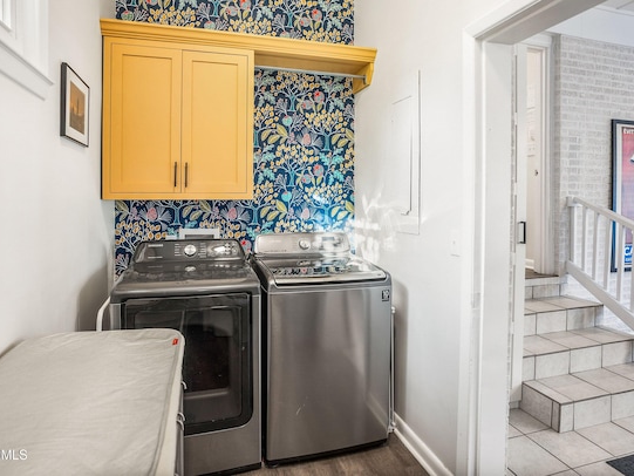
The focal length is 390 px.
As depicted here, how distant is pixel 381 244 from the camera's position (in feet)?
8.44

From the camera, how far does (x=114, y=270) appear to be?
2519 mm

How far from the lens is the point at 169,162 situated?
2.26m

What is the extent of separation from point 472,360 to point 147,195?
1.92m

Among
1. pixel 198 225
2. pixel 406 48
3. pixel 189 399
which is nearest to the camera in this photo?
pixel 189 399

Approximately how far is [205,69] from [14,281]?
63.6 inches

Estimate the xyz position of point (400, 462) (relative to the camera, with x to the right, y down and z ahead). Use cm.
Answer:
(45, 120, 207)

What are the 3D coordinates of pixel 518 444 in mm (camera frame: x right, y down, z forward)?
(1180, 1212, 2268)

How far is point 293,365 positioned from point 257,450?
47 centimetres

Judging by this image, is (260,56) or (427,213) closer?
(427,213)

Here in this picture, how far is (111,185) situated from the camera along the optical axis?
2.17 m

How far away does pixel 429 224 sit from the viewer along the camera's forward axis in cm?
200

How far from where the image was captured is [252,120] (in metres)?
2.38

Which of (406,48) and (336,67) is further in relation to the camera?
(336,67)

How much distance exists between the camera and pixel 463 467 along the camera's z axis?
5.64ft

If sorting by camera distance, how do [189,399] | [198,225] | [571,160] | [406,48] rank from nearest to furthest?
[189,399], [406,48], [198,225], [571,160]

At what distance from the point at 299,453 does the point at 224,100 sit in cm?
204

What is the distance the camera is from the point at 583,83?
11.5ft

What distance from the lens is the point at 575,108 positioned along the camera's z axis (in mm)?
3481

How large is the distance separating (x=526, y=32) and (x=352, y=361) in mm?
1695

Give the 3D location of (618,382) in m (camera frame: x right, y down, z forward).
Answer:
(2.06, 0.99, 2.66)

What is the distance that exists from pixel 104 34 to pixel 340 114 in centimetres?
158
